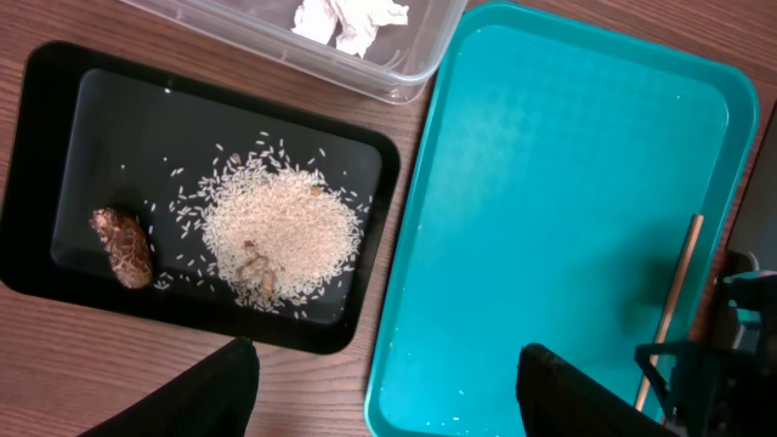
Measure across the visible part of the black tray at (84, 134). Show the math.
Actual size ≈ 19.8 cm
Edges: (157, 319), (221, 89)
Apparent size = √((221 − 157)² + (319 − 89)²) = 239 px
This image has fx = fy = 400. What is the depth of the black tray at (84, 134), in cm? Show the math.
Distance from the camera = focal length × actual size ÷ apparent size = 400 × 19.8 ÷ 239 = 33.1 cm
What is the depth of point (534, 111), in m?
0.353
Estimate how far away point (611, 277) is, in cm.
38.6
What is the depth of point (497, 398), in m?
0.391
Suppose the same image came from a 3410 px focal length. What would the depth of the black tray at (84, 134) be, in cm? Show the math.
Distance from the camera = focal length × actual size ÷ apparent size = 3410 × 19.8 ÷ 239 = 282.5 cm
